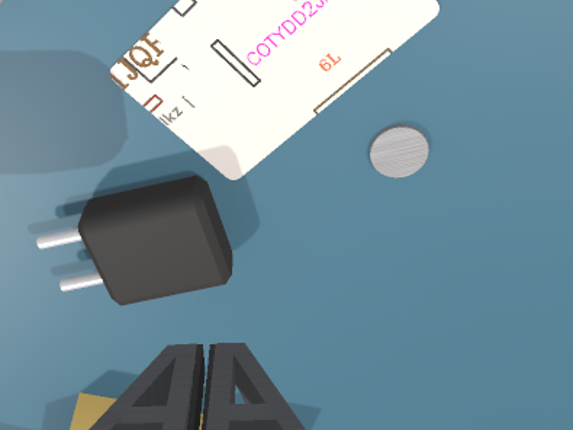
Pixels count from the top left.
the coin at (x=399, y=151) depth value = 24 cm
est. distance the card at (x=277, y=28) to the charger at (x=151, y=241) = 8 cm
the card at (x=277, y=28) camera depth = 21 cm
